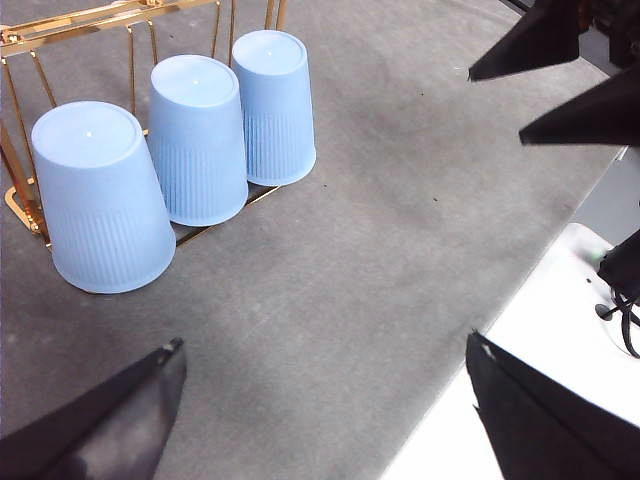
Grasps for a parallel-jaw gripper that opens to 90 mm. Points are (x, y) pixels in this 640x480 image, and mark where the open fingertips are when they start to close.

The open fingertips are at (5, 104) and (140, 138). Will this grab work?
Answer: No

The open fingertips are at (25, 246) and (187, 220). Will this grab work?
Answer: No

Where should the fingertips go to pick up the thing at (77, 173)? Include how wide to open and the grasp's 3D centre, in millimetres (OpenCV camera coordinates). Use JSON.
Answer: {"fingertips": [[20, 194], [174, 175]], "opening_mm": 84, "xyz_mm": [-136, -34, 275]}

